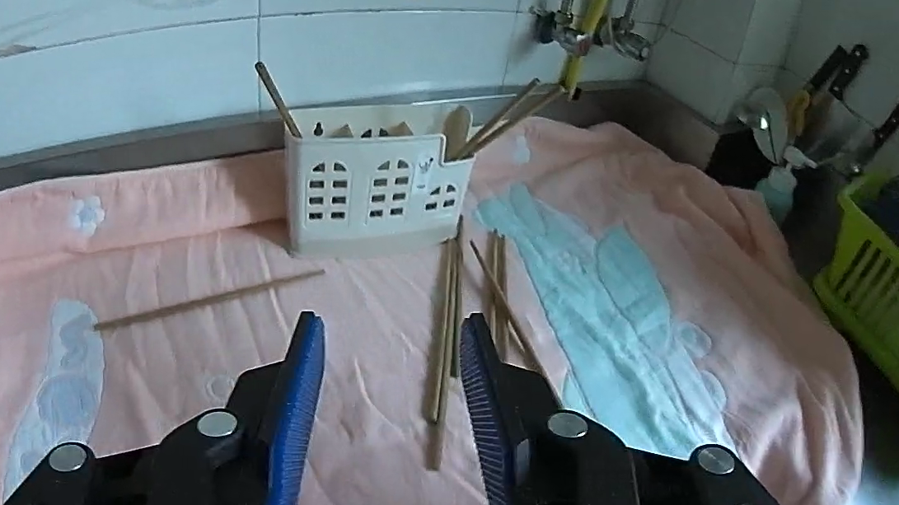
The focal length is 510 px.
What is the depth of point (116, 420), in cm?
33.9
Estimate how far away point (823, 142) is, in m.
0.597
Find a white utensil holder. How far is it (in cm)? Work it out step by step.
Pixel: (361, 197)
Edge pixels: (287, 183), (468, 177)
Size in the image = sqrt((468 - 287)**2 + (183 - 177)**2) = 181 px
Actual size ~ 18.8 cm
Depth = focal length * actual size / size in the image = 510 * 18.8 / 181 = 53.0 cm
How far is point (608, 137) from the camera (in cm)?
73.4
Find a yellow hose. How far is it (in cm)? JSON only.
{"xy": [594, 22], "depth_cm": 65.2}
